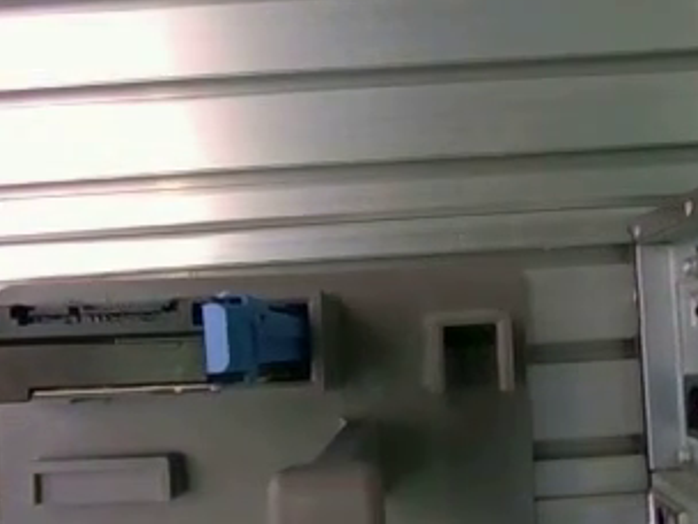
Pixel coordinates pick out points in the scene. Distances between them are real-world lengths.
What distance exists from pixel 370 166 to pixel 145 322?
17.5 cm

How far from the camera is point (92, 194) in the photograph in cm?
39.1

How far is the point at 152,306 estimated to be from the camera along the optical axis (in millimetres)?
227

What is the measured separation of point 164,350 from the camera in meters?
0.224

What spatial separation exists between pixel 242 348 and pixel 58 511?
19.4 centimetres

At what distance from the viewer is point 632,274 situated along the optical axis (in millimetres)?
368

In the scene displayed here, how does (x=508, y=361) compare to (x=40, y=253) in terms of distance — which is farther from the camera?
(x=40, y=253)

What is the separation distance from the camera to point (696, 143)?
1.216 feet

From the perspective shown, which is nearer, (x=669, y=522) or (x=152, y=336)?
(x=152, y=336)

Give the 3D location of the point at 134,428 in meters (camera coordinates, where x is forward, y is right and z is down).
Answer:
(0.373, -0.086, 0.067)

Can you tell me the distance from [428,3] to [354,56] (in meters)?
0.038

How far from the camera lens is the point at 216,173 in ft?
1.269

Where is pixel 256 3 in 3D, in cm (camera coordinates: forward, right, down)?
(39.1, -3.8, -10.8)

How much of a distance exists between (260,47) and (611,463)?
227 millimetres

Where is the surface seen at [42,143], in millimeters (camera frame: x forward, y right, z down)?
(394, -127, -49)

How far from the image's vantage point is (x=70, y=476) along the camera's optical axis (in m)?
0.367

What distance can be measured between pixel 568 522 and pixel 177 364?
0.208 meters

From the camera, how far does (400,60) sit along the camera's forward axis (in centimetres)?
38.4

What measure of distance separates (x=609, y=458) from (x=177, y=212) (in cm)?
20.6

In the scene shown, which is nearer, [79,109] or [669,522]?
[669,522]

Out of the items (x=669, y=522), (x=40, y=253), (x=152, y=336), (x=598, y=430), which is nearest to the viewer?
(x=152, y=336)

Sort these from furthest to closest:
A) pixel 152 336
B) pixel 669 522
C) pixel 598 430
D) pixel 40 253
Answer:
pixel 40 253
pixel 598 430
pixel 669 522
pixel 152 336

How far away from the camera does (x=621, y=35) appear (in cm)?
37.7
